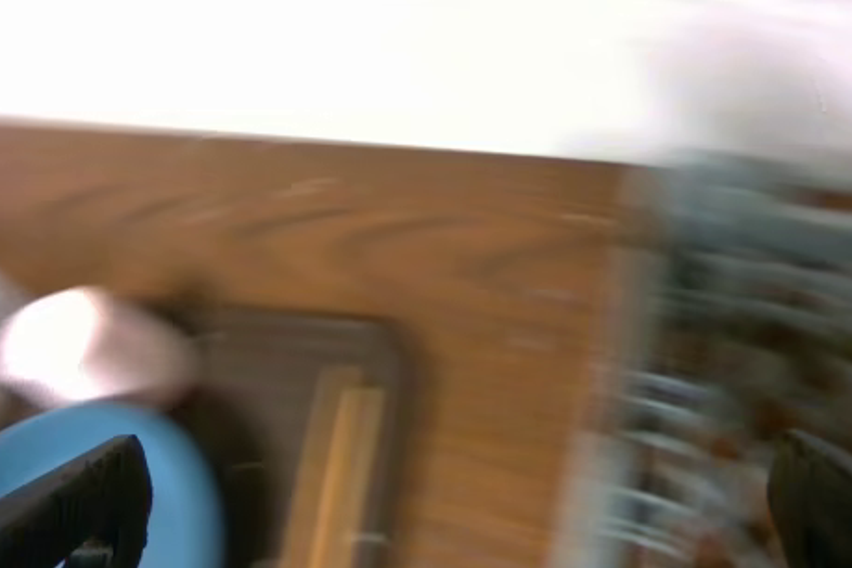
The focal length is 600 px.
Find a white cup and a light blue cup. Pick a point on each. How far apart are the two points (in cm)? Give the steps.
White cup: pixel (84, 349), depth ≈ 35.5 cm
Light blue cup: pixel (30, 437), depth ≈ 36.9 cm
Difference in the image plane ≈ 7.0 cm
Depth difference = 36.9 − 35.5 = 1.4 cm
Total distance = √(difference in the image plane² + depth difference²) = √(7.0² + 1.4²) = 7.1 cm
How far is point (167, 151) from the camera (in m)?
0.553
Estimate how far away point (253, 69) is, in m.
0.463
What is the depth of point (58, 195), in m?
0.548
